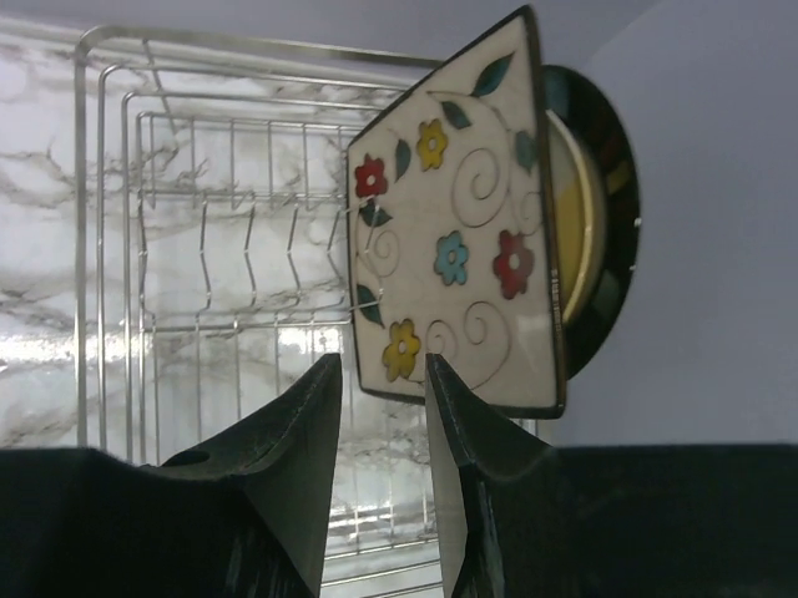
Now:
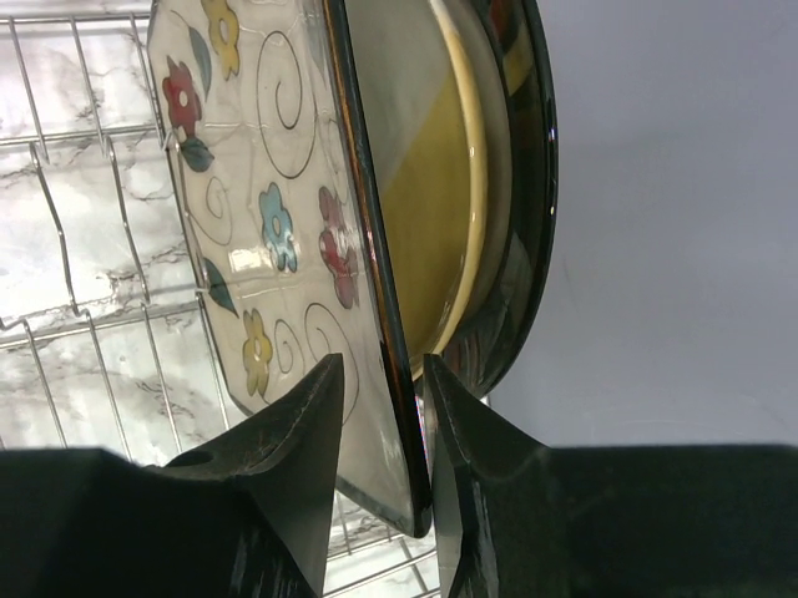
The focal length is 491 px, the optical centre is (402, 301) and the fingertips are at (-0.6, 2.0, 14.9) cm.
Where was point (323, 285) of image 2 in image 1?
[490, 290]
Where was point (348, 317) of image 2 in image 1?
[511, 306]
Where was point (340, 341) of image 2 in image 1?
[498, 323]
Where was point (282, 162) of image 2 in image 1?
[468, 218]
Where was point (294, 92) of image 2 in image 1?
[491, 180]
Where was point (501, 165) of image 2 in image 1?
[599, 237]
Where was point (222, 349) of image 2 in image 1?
[362, 354]
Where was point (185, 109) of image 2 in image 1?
[370, 186]
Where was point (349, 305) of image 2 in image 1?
[515, 299]
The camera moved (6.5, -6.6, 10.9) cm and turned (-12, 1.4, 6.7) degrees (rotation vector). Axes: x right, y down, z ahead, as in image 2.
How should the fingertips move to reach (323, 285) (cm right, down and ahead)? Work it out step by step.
Match in image 1: (490, 290)
Lens distortion: small
With the camera's turn undone = (490, 290) rotated by (12, -1.4, -6.7) degrees = (472, 176)
Disparity in x = 472 - 323 = 149 px
Pixels from centre = 472 - 402 = 70 px
Depth = (focal length * move right - pixels from centre * move ahead) / disparity = (491 * 6.5 - 70 * 10.9) / 149 = (3191.5 - 763) / 149 = 2428.5 / 149 = 16.3 cm
Right of the camera = (x - centre x) * depth / focal length = (323 - 402) * 16.3 / 491 = -2.6 cm
Down from the camera = (y - centre y) * depth / focal length = (285 - 301) * 16.3 / 491 = -0.5 cm
From the fingertips = (right, down, depth) - fingertips = (-2.6, -0.5, 16.3) - (-0.6, 2.0, 14.9) = (-2.0, -2.5, 1.4) cm
Is that point where the fingertips would close? no
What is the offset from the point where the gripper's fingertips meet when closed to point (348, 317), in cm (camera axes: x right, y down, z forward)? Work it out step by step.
Match in image 1: (511, 306)
Lens distortion: small
With the camera's turn undone = (511, 306) rotated by (12, -1.4, -6.7) degrees = (495, 190)
Disparity in x = 495 - 348 = 147 px
Pixels from centre = 495 - 402 = 93 px
Depth = (focal length * move right - pixels from centre * move ahead) / disparity = (491 * 6.5 - 93 * 10.9) / 147 = (3191.5 - 1013.7) / 147 = 2177.8 / 147 = 14.8 cm
Right of the camera = (x - centre x) * depth / focal length = (348 - 402) * 14.8 / 491 = -1.6 cm
Down from the camera = (y - centre y) * depth / focal length = (317 - 301) * 14.8 / 491 = 0.5 cm
From the fingertips = (right, down, depth) - fingertips = (-1.6, 0.5, 14.8) - (-0.6, 2.0, 14.9) = (-1.0, -1.5, -0.1) cm
Is that point where the fingertips would close? maybe
